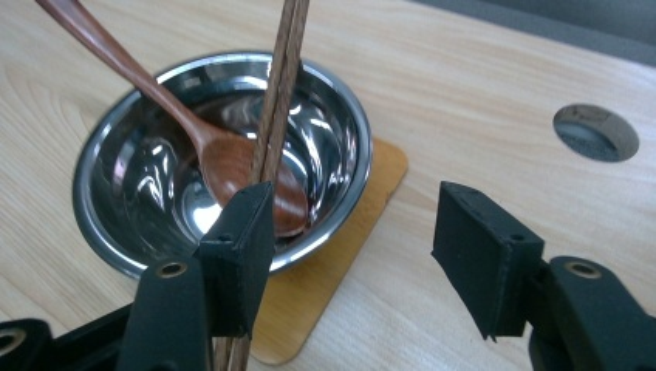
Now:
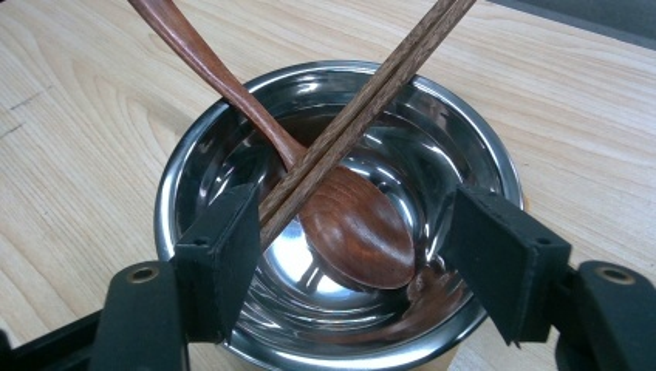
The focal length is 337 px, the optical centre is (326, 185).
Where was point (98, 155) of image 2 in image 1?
[33, 150]
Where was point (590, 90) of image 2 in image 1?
[468, 67]
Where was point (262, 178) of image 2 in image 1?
[175, 154]
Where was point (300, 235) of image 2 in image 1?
[212, 200]
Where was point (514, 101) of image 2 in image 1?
[406, 80]
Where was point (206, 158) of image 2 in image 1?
[123, 138]
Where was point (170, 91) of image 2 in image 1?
[102, 90]
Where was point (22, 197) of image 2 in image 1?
out of view
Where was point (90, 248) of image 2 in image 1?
[28, 230]
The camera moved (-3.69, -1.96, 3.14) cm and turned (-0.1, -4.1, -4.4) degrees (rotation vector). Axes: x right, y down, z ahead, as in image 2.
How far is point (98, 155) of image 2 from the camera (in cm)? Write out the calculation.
Same point in image 1: (33, 150)
Lens distortion: small
Corrected for the turn = (33, 150) rotated by (0.1, 4.1, 4.4) degrees = (76, 131)
Parallax in y = 131 - 155 = -24 px
Pixels from centre = 131 - 185 = -54 px
Depth = (focal length × move down - pixels from centre × move ahead) / parallax = (337 × (-1.96) - (-54) × 3.14) / (-24) = (-660.52 - (-169.56)) / (-24) = -490.96 / (-24) = 20.5 cm
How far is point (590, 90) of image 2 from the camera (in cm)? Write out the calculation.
Same point in image 1: (468, 67)
Lens distortion: small
Corrected for the turn = (468, 67) rotated by (0.1, 4.1, 4.4) degrees = (507, 75)
Parallax in x = 507 - 590 = -83 px
Pixels from centre = 507 - 326 = 181 px
Depth = (focal length × move right - pixels from centre × move ahead) / parallax = (337 × (-3.69) - 181 × 3.14) / (-83) = (-1243.53 - 568.34) / (-83) = -1811.87 / (-83) = 21.8 cm
